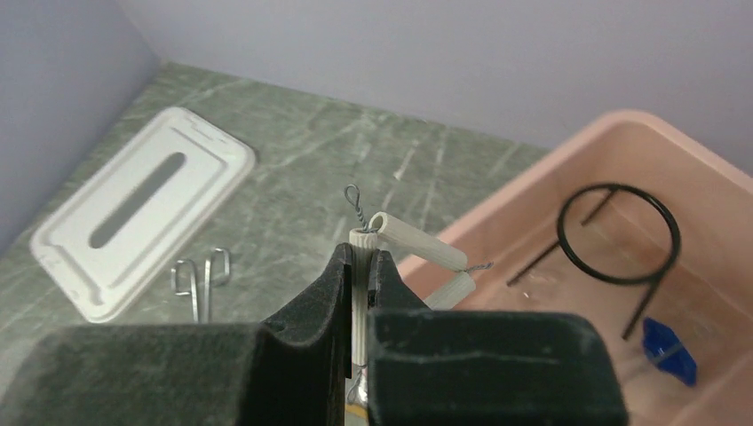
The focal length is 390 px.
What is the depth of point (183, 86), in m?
0.649
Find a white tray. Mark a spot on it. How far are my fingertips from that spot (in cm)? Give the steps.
Where the fingertips would meet: pixel (368, 259), depth ≈ 14.9 cm
White tray: pixel (114, 235), depth ≈ 51.4 cm
Ahead = object depth − fingertip depth = 51.4 − 14.9 = 36.5 cm
Right of the fingertips ≈ -35.7 cm
Down from the fingertips ≈ 1.4 cm
Straight-line distance = √(ahead² + right² + down²) = √(36.5² + (-35.7)² + 1.4²) = 51.1 cm
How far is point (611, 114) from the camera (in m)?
0.304
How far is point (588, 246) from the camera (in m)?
0.400
